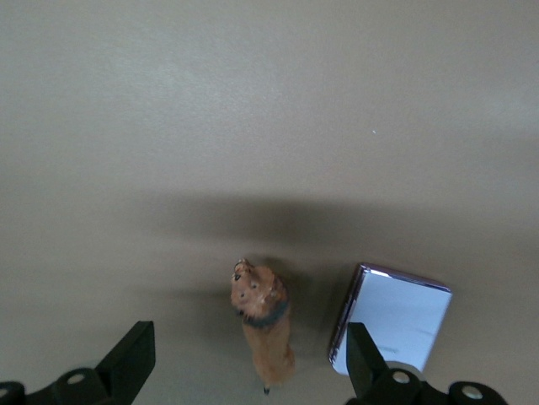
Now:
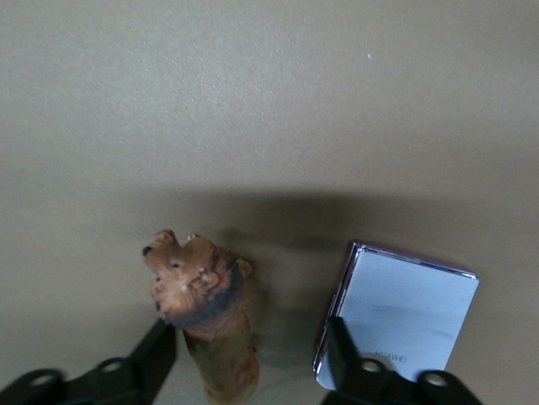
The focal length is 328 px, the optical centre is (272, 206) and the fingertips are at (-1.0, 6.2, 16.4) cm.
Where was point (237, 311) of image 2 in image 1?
[286, 315]
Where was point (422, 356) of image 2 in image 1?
[409, 348]
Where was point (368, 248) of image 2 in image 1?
[372, 269]
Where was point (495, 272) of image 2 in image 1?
[464, 286]
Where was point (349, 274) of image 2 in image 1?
[358, 288]
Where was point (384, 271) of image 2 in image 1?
[384, 287]
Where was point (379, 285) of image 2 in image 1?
[380, 297]
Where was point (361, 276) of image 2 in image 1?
[367, 290]
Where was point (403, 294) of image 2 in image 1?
[398, 304]
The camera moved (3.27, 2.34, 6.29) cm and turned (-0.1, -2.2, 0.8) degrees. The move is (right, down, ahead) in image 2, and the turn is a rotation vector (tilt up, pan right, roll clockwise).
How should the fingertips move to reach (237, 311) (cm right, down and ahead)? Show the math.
In image 1: (286, 315)
Lens distortion: small
Corrected for the turn = (286, 315) rotated by (0.1, 2.2, -0.8) degrees = (300, 314)
Shift in x = 300 − 237 = 63 px
Pixels from centre = 300 − 272 = 28 px
Depth = (focal length × move right − pixels from centre × move ahead) ÷ shift = (328 × 3.27 − 28 × 6.29) ÷ 63 = (1072.56 − 176.12) ÷ 63 = 896.44 ÷ 63 = 14.2 cm
Right of the camera = (x − centre x) × depth ÷ focal length = (237 − 272) × 14.2 ÷ 328 = -1.5 cm
Down from the camera = (y − centre y) × depth ÷ focal length = (311 − 206) × 14.2 ÷ 328 = 4.5 cm
Offset = (right, down, depth) − fingertips = (-1.5, 4.5, 14.2) − (-1.0, 6.2, 16.4) = (-0.5, -1.7, -2.2) cm
Between the fingers? no
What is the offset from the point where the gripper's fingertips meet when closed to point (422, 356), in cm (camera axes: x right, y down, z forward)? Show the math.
In image 1: (409, 348)
Lens distortion: small
Corrected for the turn = (409, 348) rotated by (0.1, 2.2, -0.8) degrees = (426, 348)
Shift in y = 348 − 356 = -8 px, too small to triangulate
Estimated depth ≈ 18.8 cm
Right of the camera = (x − centre x) × depth ÷ focal length = (422 − 272) × 18.8 ÷ 328 = 8.6 cm
Down from the camera = (y − centre y) × depth ÷ focal length = (356 − 206) × 18.8 ÷ 328 = 8.6 cm
Offset = (right, down, depth) − fingertips = (8.6, 8.6, 18.8) − (-1.0, 6.2, 16.4) = (9.6, 2.4, 2.4) cm
Between the fingers? no
